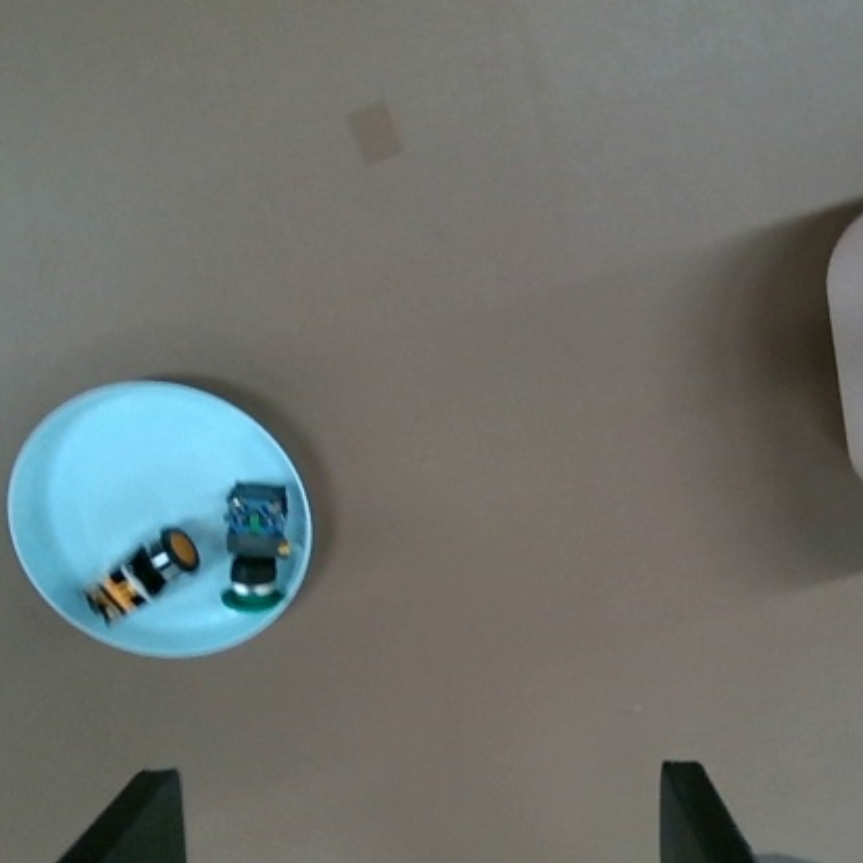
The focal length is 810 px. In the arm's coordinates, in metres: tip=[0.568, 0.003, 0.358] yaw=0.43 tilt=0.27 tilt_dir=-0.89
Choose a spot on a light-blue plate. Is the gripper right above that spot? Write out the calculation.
Light-blue plate: at (134, 459)
Going straight down, the gripper lands at: (420, 378)
Offset right in the image: about -0.184 m
Offset up in the image: about -0.046 m
Image right, in the arm's axes = (cos(yaw), sin(yaw)) = (cos(0.43), sin(0.43)) = (0.909, 0.417)
Image up, in the arm's axes = (-sin(yaw), cos(yaw)) = (-0.417, 0.909)
Move = offset right * image right + offset up * image up = -0.184 * (0.909, 0.417) + (-0.046) * (-0.417, 0.909) = (-0.148, -0.119) m
Goal = tip + move = (0.568, 0.003) + (-0.148, -0.119) = (0.420, -0.116) m
Length of the move = sqrt((-0.148)^2 + (-0.119)^2) = 0.190 m
Lined up (within 0.02 m)? 0.190 >= 0.02, so no
